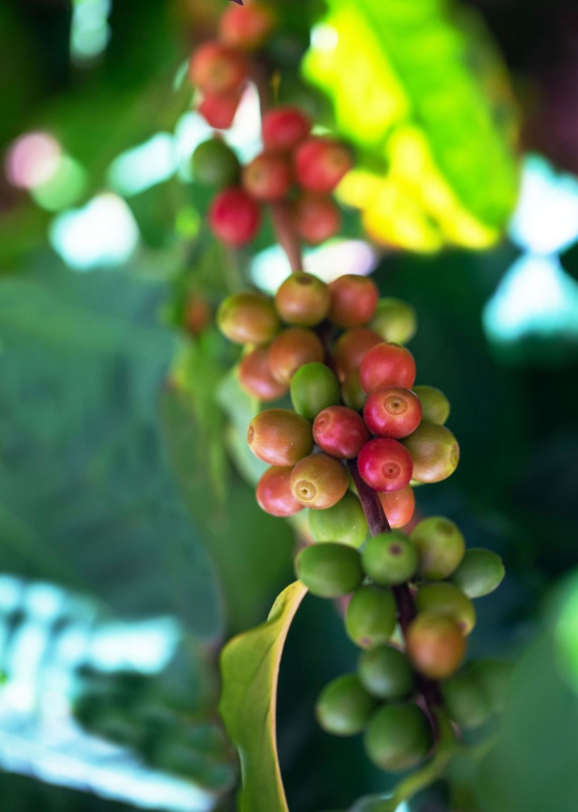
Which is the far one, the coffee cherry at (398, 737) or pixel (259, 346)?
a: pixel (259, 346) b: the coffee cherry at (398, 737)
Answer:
a: pixel (259, 346)
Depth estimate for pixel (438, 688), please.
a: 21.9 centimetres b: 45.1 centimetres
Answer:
a: 21.9 centimetres
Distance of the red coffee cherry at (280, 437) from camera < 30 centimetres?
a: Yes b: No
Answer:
a: Yes
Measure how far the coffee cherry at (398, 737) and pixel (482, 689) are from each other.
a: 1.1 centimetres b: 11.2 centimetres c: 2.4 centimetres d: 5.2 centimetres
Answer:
c: 2.4 centimetres
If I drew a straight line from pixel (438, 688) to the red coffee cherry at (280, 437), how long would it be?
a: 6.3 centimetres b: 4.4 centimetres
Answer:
a: 6.3 centimetres
